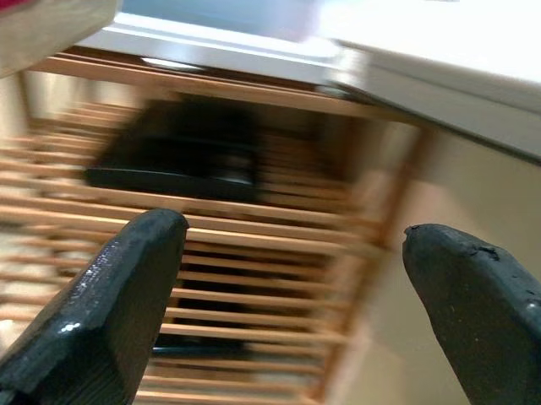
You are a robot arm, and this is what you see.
**Question:** Compute the depth of point (292, 139) in camera coordinates. Measure in cm.
**Answer:** 85.3 centimeters

**Question:** In this picture, how far from the camera is point (248, 51) (cm)?
**Answer:** 36.0 centimeters

**Question:** Point (137, 369) from point (248, 51), distance (cm)?
**Answer:** 34.7 centimeters

**Question:** Could you estimate how far point (137, 369) is from the camera (cm)?
**Answer:** 7.3 centimeters

**Question:** Tell me how far into the scene point (318, 158) sits, measured from the camera. Measure in cm.
**Answer:** 80.4 centimeters

**Question:** Find the real distance, not the image one, between point (473, 68) and point (318, 158). Measure in cm.
**Answer:** 60.2 centimeters

**Question:** Work out which of point (461, 320) and point (473, 68) is closer to the camera.
**Answer:** point (461, 320)

**Question:** depth from camera for point (88, 103)
Measure in cm.
**Answer:** 84.6 centimeters

